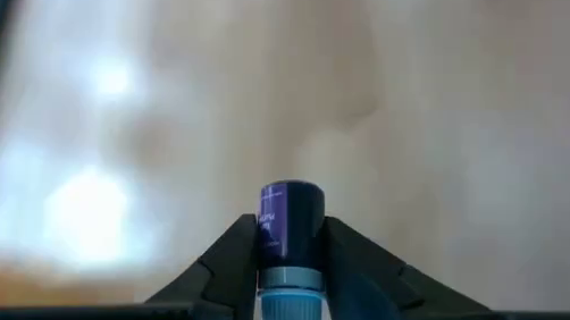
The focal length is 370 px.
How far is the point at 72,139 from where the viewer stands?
25.6 cm

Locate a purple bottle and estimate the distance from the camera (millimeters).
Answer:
(290, 237), 90 millimeters

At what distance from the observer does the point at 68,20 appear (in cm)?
33.3

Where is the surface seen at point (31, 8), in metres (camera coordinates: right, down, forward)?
(-0.278, -0.166, 0.389)

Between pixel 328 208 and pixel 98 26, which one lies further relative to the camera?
pixel 98 26

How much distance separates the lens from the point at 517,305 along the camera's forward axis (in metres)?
0.109

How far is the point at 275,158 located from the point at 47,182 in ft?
0.616

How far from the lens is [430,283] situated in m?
0.069

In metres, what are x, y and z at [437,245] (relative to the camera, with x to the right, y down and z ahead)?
(0.050, 0.029, 0.124)

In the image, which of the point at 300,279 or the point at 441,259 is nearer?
the point at 300,279

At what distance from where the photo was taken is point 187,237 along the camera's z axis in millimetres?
174

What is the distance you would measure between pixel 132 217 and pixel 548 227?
18.4 centimetres

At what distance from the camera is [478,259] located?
4.62 inches

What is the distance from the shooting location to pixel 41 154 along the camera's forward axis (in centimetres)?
27.0

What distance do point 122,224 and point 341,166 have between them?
0.420ft

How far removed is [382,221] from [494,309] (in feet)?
0.140

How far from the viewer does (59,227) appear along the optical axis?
0.226m

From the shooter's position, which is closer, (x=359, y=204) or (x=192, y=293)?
(x=192, y=293)
